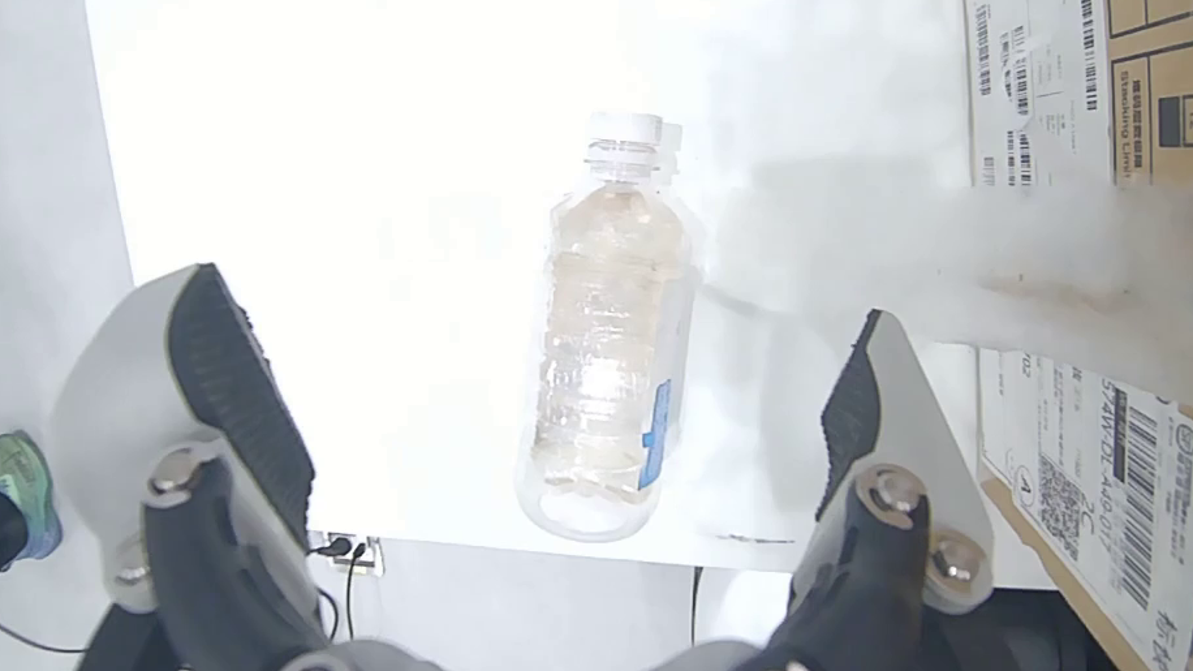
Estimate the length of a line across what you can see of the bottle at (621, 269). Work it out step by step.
Physical size ≈ 18.3 cm
Edge pixels: (586, 540), (641, 115)
Size in pixels = √((641 - 586)² + (540 - 115)²) = 429 px
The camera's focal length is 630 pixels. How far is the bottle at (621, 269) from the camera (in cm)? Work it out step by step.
Distance from the camera = focal length × physical size / size in pixels = 630 × 18.3 / 429 = 26.9 cm
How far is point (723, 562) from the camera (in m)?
0.32
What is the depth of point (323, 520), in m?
0.38
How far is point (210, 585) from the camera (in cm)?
7.1
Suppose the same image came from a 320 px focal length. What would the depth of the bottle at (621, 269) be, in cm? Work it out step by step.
Distance from the camera = focal length × physical size / size in pixels = 320 × 18.3 / 429 = 13.7 cm
